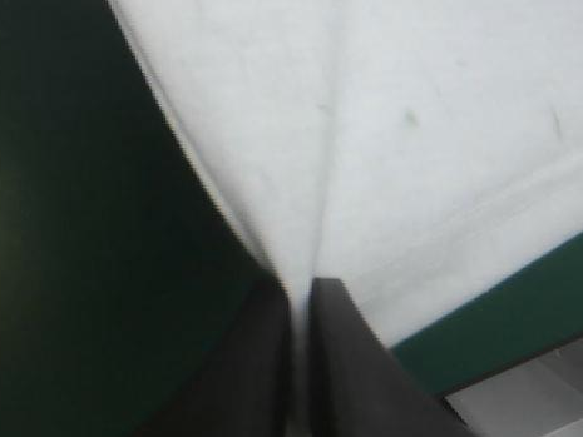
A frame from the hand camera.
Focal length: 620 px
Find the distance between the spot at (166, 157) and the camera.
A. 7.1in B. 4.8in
A
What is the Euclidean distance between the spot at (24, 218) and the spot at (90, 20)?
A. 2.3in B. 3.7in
A
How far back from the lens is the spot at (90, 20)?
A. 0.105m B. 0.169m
B
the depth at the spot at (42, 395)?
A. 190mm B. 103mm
A
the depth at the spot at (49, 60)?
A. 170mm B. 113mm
A
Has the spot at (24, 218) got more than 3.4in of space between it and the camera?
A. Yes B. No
A
